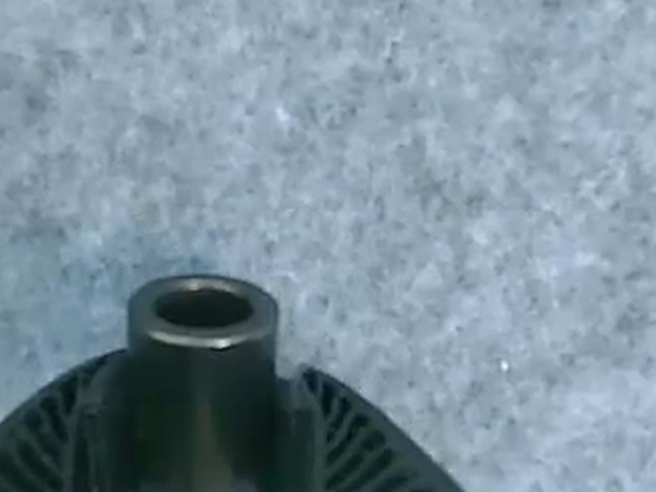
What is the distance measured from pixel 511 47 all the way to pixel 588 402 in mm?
49

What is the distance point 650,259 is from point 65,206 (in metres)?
0.080

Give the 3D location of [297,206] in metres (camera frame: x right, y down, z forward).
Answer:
(-0.004, -0.005, 0.125)

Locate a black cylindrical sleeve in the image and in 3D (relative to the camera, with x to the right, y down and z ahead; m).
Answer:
(198, 454), at (-0.016, 0.025, 0.110)

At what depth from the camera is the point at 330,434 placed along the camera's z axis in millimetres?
109

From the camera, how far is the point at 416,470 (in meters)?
0.101

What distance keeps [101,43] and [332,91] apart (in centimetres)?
3.2

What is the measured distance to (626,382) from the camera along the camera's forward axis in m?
0.125

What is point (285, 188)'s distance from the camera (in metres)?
0.125

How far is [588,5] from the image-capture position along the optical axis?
122 millimetres

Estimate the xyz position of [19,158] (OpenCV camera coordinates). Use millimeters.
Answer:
(-43, -12, 125)

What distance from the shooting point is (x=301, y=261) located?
125 millimetres

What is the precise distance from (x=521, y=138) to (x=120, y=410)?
6.4 centimetres

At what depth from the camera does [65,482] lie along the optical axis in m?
0.097

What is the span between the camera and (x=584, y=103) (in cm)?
12.3
